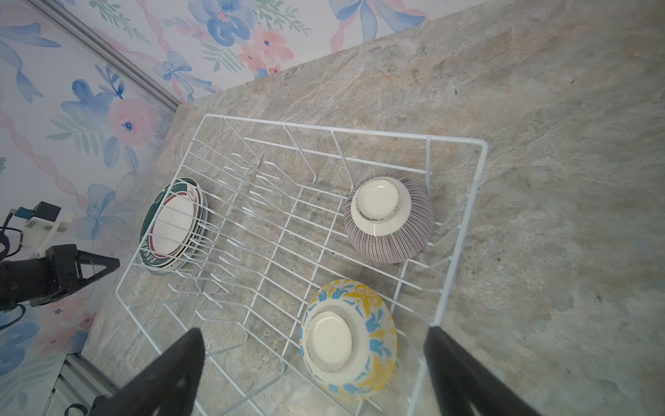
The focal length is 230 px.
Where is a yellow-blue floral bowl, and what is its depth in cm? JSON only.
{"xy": [349, 338], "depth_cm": 23.2}
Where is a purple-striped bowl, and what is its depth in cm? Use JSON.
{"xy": [389, 219], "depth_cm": 25.4}
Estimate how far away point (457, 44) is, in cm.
37.6
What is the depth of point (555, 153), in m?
0.271
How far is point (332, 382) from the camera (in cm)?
23.3
